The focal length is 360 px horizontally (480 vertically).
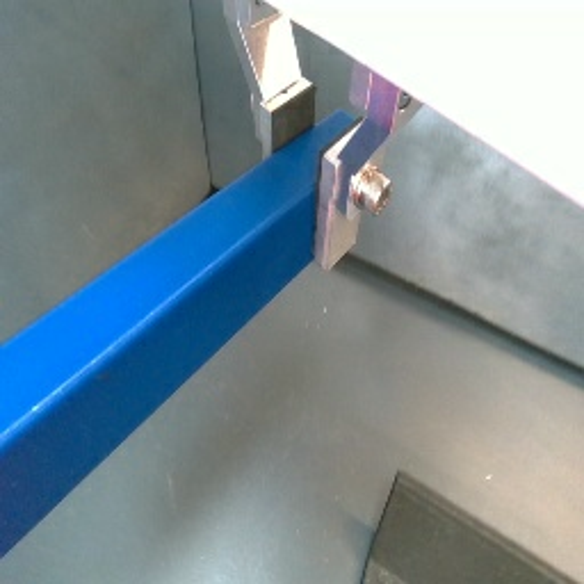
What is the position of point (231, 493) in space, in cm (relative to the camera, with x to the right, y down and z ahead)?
(-3.2, 8.9, 21.2)

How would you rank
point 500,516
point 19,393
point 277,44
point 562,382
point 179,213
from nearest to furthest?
point 19,393 → point 277,44 → point 500,516 → point 562,382 → point 179,213

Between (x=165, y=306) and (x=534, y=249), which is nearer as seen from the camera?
(x=165, y=306)

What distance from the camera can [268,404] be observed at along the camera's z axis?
238mm

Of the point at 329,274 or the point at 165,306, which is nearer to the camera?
the point at 165,306

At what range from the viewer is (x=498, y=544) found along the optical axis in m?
0.167

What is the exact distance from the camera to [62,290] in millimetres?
238

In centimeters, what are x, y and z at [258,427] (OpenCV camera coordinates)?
(-1.7, 6.5, 23.1)

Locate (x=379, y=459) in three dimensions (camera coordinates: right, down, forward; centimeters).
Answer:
(5.9, 7.7, 22.2)

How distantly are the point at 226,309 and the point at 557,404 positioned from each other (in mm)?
242

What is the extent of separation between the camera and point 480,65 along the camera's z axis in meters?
0.063

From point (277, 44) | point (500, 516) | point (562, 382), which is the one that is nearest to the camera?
point (277, 44)

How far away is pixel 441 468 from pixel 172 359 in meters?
0.184

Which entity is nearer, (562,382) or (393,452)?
(393,452)

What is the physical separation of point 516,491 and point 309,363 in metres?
0.139

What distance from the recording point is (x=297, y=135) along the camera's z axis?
14.6 cm

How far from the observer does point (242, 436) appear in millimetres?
228

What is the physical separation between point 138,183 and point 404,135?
20.8cm

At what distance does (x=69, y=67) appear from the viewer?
0.250m

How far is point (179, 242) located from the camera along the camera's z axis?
0.113 meters

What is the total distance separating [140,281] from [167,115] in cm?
23.1

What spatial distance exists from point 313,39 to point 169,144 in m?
0.135

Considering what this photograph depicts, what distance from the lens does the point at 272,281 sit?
131 millimetres
